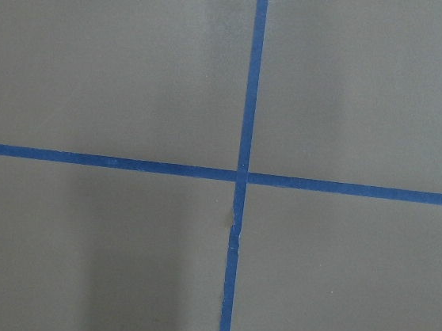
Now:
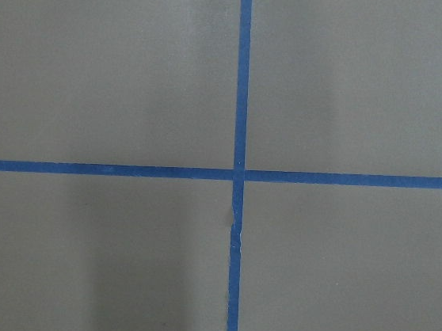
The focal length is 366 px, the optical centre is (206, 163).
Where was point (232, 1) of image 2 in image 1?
[247, 4]
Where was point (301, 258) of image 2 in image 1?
[298, 264]
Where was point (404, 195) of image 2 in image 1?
[404, 208]
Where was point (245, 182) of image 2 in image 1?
[248, 185]
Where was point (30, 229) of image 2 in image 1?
[29, 216]
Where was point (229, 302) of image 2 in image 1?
[223, 303]
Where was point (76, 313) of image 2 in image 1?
[69, 303]
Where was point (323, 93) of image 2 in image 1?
[331, 101]
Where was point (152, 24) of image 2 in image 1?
[166, 20]
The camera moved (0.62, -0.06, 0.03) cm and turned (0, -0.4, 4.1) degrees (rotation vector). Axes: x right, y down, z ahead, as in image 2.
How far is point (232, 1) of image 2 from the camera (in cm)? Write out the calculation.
In image 1: (247, 4)
Lens distortion: small
With the camera's turn undone = (247, 4) rotated by (0, 0.4, -4.1) degrees = (238, 1)
Disparity in x = 238 - 232 = 6 px, too small to triangulate
Depth by eye: about 33.9 cm
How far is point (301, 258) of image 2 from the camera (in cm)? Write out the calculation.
In image 1: (298, 264)
Lens distortion: small
With the camera's turn undone = (298, 264) rotated by (0, 0.4, -4.1) degrees = (308, 257)
Disparity in x = 308 - 301 = 7 px, too small to triangulate
Depth by eye: about 33.0 cm
